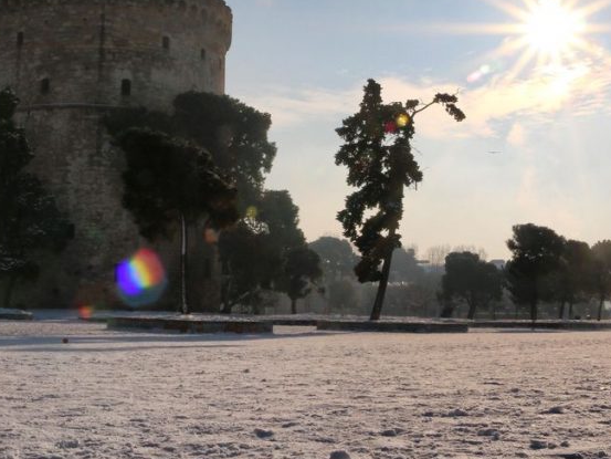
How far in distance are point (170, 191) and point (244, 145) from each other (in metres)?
13.9

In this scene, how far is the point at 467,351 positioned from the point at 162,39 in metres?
32.9

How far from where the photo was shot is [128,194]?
26856 millimetres

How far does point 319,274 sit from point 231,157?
10.2 meters

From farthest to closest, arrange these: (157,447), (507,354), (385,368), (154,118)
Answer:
(154,118) > (507,354) > (385,368) > (157,447)

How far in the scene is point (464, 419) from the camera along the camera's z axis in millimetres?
3240

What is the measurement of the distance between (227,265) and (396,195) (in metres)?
22.5

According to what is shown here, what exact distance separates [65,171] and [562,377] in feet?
117

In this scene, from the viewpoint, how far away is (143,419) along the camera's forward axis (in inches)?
126

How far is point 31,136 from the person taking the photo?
3783 cm

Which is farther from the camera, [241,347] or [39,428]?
[241,347]

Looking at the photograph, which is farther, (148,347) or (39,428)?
(148,347)

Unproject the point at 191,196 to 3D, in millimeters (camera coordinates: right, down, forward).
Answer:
(-3911, -1148, 26235)

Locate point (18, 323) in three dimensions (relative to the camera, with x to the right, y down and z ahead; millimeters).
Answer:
(-7579, 2463, 20282)

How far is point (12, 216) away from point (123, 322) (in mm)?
15947

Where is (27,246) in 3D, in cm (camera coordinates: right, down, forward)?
(-1208, 70, 3316)

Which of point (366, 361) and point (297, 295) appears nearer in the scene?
point (366, 361)

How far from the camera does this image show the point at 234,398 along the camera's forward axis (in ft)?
13.1

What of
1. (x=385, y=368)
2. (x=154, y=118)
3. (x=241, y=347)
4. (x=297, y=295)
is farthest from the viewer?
(x=297, y=295)

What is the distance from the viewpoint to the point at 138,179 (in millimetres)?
26490

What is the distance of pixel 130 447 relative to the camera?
8.48 ft

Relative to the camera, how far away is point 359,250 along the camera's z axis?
23497 mm

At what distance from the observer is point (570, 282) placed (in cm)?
5209
